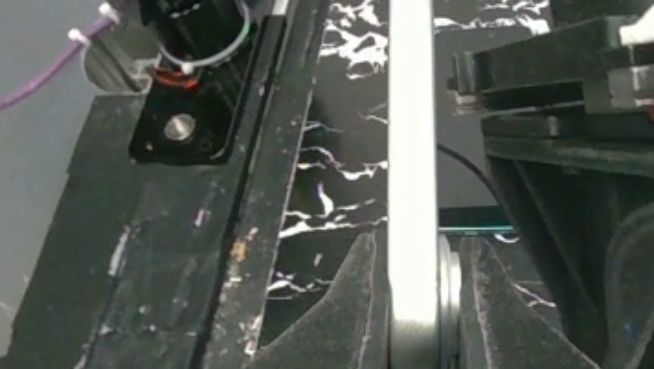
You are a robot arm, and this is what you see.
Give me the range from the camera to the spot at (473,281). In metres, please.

From where the picture was taken, the spot at (473,281) is about 0.116 metres away.

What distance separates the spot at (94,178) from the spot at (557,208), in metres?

The spot at (557,208) lies at a distance from the spot at (94,178) of about 0.411 metres.

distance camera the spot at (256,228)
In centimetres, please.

The spot at (256,228) is at a depth of 49.8 centimetres.

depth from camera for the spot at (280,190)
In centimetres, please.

In camera coordinates, the spot at (280,190) has a depth of 50.6 centimetres.

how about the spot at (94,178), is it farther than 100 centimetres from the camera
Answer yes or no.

no

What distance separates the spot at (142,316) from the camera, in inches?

From where the picture was taken, the spot at (142,316) is about 19.1 inches away.

